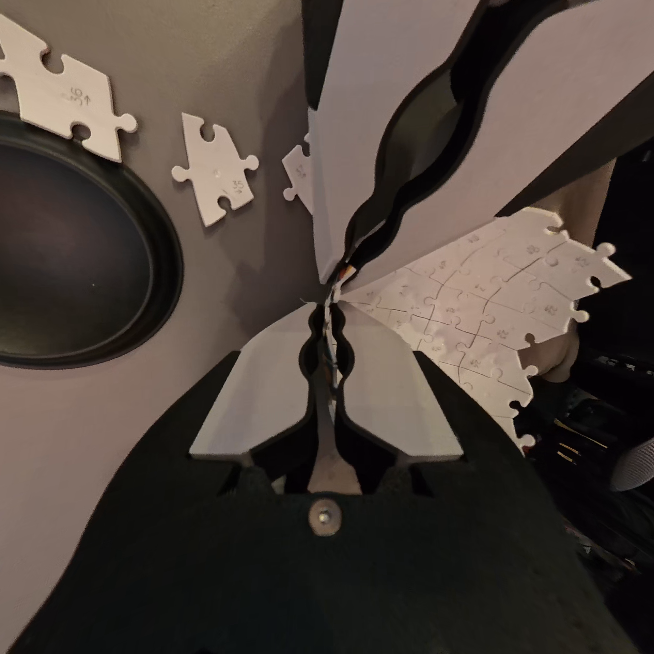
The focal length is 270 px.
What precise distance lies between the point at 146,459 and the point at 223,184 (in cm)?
10.8

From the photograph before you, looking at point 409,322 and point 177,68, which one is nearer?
point 177,68

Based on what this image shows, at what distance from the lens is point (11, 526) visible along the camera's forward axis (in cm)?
12.7

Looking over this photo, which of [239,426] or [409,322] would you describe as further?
[409,322]

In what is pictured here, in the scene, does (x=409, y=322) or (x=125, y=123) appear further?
(x=409, y=322)

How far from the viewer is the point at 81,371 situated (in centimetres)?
12.0

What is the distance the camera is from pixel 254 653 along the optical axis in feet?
0.118

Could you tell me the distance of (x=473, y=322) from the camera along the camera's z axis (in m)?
0.170

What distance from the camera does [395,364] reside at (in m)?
0.088

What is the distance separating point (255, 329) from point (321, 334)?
41 millimetres

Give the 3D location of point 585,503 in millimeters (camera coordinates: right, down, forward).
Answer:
(493, 337, 524)

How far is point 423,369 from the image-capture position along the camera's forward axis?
0.284 feet

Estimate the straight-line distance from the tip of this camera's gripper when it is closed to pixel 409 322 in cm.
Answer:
6.5

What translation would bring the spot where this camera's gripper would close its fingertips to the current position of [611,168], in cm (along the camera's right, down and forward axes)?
(22.9, -11.7, 7.8)

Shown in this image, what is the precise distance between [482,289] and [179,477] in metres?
0.166

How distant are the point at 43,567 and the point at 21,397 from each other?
0.097 meters

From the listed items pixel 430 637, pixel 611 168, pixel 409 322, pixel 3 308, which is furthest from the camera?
pixel 611 168

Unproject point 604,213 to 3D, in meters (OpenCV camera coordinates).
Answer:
(0.237, -0.097, 0.235)

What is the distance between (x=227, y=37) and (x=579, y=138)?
126 mm

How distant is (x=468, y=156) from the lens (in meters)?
0.069

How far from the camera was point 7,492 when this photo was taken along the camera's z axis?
12.2cm

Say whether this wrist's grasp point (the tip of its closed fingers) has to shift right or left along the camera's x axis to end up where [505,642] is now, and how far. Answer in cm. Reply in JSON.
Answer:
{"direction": "right", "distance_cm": 2.4}

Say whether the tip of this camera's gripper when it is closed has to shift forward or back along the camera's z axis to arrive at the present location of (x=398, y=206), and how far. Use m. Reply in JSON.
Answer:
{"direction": "back", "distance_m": 0.056}

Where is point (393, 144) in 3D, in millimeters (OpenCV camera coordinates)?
(35, -98, 147)

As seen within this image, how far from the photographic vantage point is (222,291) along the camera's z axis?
0.134 metres

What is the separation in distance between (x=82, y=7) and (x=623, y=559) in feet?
5.538

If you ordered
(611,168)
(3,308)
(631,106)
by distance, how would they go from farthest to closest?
(611,168) > (3,308) > (631,106)
